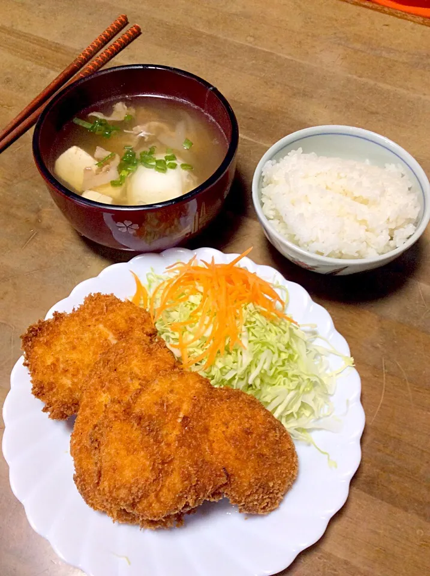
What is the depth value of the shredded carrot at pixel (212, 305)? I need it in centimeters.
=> From the lens, the shredded carrot at pixel (212, 305) is about 42.1 cm away.
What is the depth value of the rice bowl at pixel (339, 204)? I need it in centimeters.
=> From the lens, the rice bowl at pixel (339, 204) is about 44.7 cm away.
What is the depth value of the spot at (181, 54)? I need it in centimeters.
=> From the lens, the spot at (181, 54) is about 58.3 cm away.
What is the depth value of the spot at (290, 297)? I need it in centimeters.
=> From the lens, the spot at (290, 297) is about 43.7 cm away.
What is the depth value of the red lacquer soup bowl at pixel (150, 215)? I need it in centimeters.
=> From the lens, the red lacquer soup bowl at pixel (150, 215) is about 40.6 cm away.
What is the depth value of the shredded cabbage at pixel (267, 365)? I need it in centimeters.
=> From the lens, the shredded cabbage at pixel (267, 365) is about 41.5 cm away.
